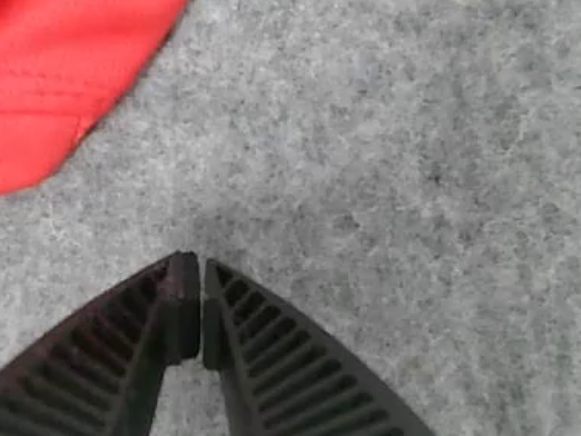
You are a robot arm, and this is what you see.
Compute the depth of pixel (x=208, y=59) in camera coordinates. In meters, please. Digits only.
Answer:
0.138
Please give distance of pixel (x=443, y=301) from pixel (x=251, y=0). In meters, please. Digits only.
Answer:
0.071
For this image, determine the depth of pixel (x=251, y=0). In meters, please. Digits only.
Answer:
0.139
What's the distance between pixel (x=208, y=59) and pixel (x=313, y=182) in meters? Digits only.
Answer:
0.033
How far does pixel (x=362, y=13) lie from the point of view of this shot in meters? Digits only.
Answer:
0.141
